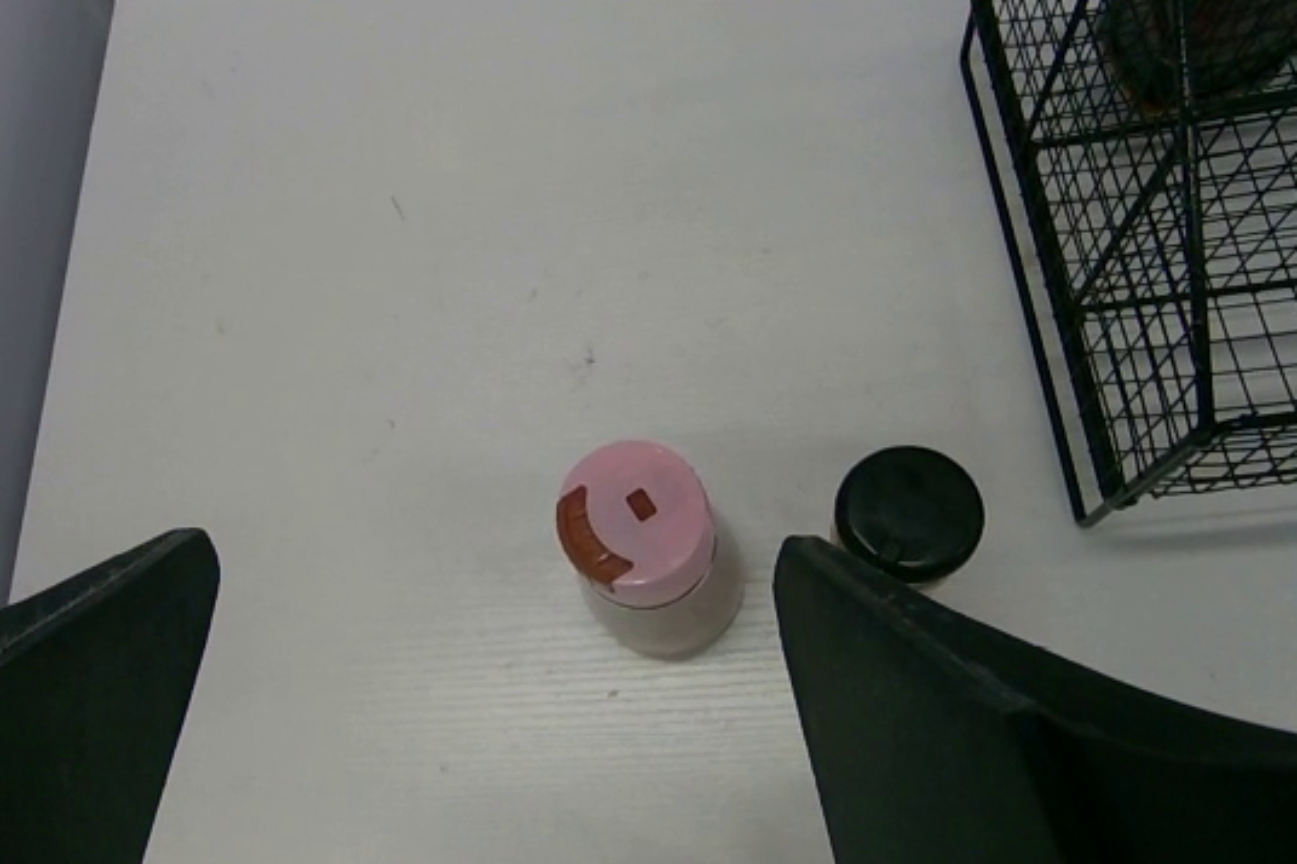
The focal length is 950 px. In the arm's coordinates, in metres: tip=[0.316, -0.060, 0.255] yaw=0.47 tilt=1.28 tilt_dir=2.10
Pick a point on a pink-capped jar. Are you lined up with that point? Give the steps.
Pink-capped jar: pixel (642, 550)
Where the gripper would land if lowered straight down: (648, 715)
Error right in the picture ~ 0.011 m
Error up in the picture ~ 0.036 m
Picture right, in the arm's axes = (cos(yaw), sin(yaw)) = (cos(0.47), sin(0.47)) = (0.892, 0.453)
Picture up, in the arm's axes = (-sin(yaw), cos(yaw)) = (-0.453, 0.892)
Move = error right * picture right + error up * picture up = 0.011 * (0.892, 0.453) + 0.036 * (-0.453, 0.892) = (-0.006, 0.037) m
Goal = tip + move = (0.316, -0.060) + (-0.006, 0.037) = (0.310, -0.023) m
Length of the move = sqrt((-0.006)**2 + 0.037**2) = 0.037 m
Lined up (within 0.02 m)? 0.037 >= 0.02, so no
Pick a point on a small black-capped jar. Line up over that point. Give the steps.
Small black-capped jar: pixel (908, 514)
Where the gripper would land if lowered straight down: (648, 715)
Error right in the picture ~ 0.087 m
Error up in the picture ~ 0.042 m
Picture right, in the arm's axes = (cos(yaw), sin(yaw)) = (cos(0.47), sin(0.47)) = (0.892, 0.453)
Picture up, in the arm's axes = (-sin(yaw), cos(yaw)) = (-0.453, 0.892)
Move = error right * picture right + error up * picture up = 0.087 * (0.892, 0.453) + 0.042 * (-0.453, 0.892) = (0.059, 0.077) m
Goal = tip + move = (0.316, -0.060) + (0.059, 0.077) = (0.375, 0.017) m
Length of the move = sqrt(0.059**2 + 0.077**2) = 0.097 m
Lined up already (within 0.02 m)? 0.097 >= 0.02, so no
